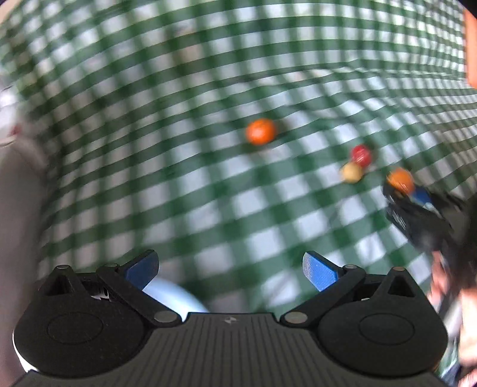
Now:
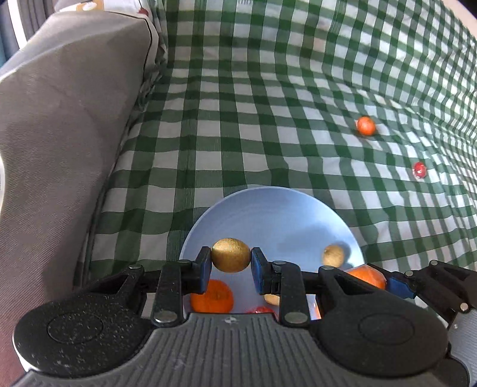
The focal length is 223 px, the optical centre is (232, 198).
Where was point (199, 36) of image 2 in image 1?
[76, 113]
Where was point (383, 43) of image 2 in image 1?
[272, 7]
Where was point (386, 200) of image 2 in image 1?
[292, 235]
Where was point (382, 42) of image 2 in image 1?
[269, 6]
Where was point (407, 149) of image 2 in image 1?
[338, 132]
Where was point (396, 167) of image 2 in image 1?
[317, 171]
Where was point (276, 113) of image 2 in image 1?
[146, 171]
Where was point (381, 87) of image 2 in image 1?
[295, 60]
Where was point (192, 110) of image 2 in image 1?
[77, 202]
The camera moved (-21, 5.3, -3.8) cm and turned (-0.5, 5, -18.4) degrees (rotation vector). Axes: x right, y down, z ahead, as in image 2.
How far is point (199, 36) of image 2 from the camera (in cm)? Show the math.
Match in image 1: (76, 113)
Lens distortion: too large to triangulate
Estimated depth ≈ 35.8 cm
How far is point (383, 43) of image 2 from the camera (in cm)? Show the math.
Match in image 1: (272, 7)
Lens distortion: too large to triangulate
Estimated depth ≈ 34.7 cm
